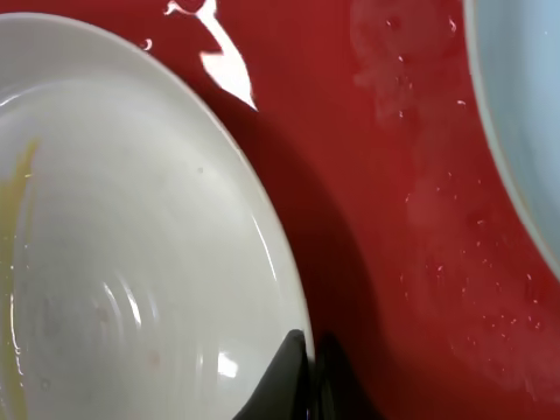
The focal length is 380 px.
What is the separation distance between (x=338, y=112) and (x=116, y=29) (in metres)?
0.076

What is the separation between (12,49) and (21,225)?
0.178ft

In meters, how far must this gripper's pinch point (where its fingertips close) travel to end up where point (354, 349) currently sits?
0.013

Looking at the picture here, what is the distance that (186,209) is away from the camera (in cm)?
10.6

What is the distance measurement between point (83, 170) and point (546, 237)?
0.409ft

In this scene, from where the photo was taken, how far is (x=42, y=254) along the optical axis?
0.422 ft

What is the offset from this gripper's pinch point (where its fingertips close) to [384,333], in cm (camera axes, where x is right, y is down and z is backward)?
(1.9, -0.3, -0.1)

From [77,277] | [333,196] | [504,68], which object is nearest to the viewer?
[504,68]

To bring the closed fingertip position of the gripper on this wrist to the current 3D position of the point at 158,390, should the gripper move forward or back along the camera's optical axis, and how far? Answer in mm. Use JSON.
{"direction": "forward", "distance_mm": 23}

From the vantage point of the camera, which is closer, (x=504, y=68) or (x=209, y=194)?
(x=504, y=68)

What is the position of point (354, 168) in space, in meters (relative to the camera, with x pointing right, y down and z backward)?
(0.019, -0.011, -0.096)

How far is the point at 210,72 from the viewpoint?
0.360 ft

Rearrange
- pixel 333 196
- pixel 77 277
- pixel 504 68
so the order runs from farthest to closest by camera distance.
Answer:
pixel 77 277 > pixel 333 196 > pixel 504 68

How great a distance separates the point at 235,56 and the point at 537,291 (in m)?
0.098

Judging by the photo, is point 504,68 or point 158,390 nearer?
point 504,68

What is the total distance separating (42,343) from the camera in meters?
0.134

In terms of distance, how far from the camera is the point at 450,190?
0.289 ft

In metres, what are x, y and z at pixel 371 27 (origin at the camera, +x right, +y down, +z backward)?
(0.023, -0.046, -0.093)

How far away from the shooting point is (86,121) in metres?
0.115

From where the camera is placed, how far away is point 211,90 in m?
0.110

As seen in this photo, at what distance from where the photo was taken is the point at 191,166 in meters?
0.104

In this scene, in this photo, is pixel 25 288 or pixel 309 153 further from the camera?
pixel 25 288

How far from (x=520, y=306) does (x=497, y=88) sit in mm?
50

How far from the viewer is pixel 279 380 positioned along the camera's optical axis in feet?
0.219

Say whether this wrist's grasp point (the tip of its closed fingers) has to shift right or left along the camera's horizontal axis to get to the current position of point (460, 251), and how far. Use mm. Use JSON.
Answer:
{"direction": "right", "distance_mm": 36}

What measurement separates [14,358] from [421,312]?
13.8 cm

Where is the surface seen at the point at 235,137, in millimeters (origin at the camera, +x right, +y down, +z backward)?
(-12, -21, -108)
